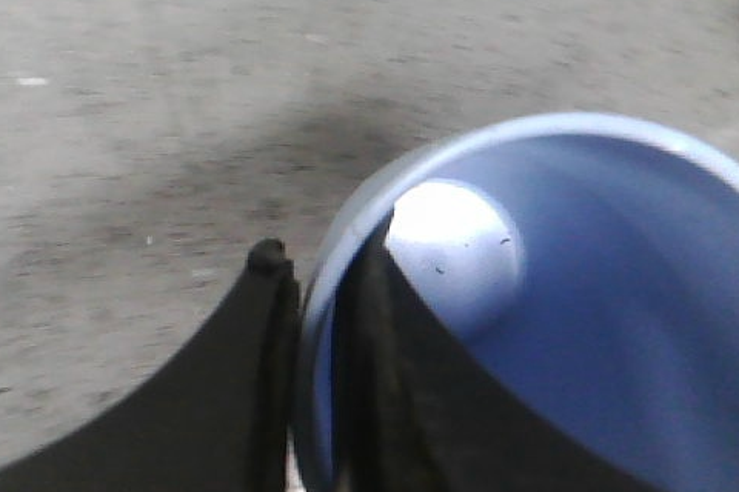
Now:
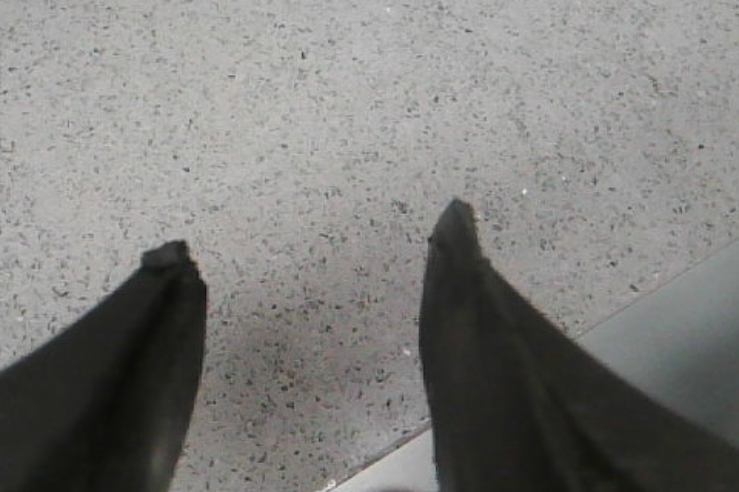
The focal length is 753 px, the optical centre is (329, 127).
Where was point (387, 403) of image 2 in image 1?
out of view
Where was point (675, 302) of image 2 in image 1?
out of view
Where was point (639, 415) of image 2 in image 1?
on the gripper
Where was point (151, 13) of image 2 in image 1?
hidden
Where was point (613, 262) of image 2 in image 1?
out of view
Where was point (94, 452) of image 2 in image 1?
on the gripper
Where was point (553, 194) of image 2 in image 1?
out of view
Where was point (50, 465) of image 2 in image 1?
on the gripper
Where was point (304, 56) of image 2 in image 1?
out of view
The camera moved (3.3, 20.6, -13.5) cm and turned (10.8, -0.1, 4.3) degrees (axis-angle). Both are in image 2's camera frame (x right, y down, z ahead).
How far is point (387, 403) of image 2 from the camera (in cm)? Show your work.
Match in image 1: out of view, so can't triangulate
Depth by eye: about 28.0 cm
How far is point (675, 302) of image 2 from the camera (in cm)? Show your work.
Match in image 1: out of view, so can't triangulate
Depth by eye: about 30.1 cm
